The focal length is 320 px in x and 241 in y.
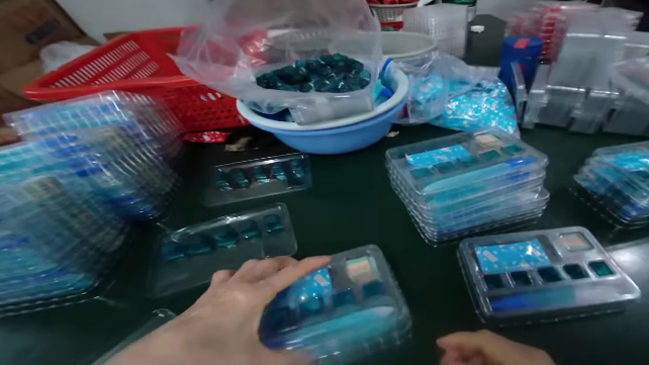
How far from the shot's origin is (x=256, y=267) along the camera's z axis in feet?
1.07

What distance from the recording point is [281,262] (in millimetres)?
331

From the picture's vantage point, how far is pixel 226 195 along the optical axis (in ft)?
1.91

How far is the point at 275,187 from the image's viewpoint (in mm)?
575

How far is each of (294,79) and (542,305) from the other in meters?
0.50

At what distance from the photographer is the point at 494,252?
0.33 meters

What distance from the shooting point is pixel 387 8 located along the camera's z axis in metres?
1.08

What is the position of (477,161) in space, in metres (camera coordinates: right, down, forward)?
(0.162, -0.029, 0.314)

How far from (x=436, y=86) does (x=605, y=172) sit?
1.132ft

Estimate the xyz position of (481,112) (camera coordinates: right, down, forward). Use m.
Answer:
(0.273, -0.166, 0.507)

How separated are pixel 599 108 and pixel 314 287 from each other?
529 mm

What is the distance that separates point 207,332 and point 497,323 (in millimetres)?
237

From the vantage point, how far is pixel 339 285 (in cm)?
33.7

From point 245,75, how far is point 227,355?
0.38 metres

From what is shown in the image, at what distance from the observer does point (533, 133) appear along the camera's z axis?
53.7cm

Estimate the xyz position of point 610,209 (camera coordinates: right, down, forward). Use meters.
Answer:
(0.345, 0.048, 0.321)

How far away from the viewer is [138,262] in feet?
1.62

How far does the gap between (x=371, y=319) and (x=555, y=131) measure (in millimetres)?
538
